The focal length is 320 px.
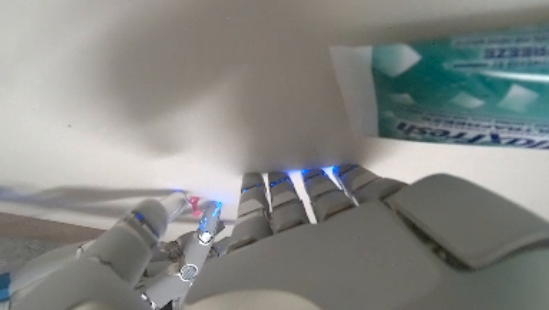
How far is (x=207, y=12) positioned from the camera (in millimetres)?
73

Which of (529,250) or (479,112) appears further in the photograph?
(479,112)

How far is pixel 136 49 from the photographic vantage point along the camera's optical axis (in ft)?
0.282

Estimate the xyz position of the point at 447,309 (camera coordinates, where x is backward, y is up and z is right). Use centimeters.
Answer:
(-5.2, -2.3, 2.8)

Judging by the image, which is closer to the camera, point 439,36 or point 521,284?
point 521,284

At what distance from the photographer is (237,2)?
0.070m

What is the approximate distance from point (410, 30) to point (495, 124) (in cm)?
3.0

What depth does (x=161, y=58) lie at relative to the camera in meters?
0.089

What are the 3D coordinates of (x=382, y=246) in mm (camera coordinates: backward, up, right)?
(-64, -17, 21)

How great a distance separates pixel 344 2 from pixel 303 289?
2.17 inches

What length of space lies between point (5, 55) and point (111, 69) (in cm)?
2.9

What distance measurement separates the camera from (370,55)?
0.074m

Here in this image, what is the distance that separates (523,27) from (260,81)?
0.212 ft

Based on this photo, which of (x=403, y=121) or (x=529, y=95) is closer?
(x=529, y=95)

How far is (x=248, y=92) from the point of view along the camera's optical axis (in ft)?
0.330

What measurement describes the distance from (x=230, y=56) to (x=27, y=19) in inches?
1.94

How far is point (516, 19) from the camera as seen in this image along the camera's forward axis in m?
0.070

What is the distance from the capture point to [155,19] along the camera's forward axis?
7.6 cm

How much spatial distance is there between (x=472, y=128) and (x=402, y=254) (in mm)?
41

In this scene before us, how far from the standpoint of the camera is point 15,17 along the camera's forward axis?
7.9 cm

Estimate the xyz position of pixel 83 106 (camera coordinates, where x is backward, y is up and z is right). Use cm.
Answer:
(-11.5, 1.6, -6.7)
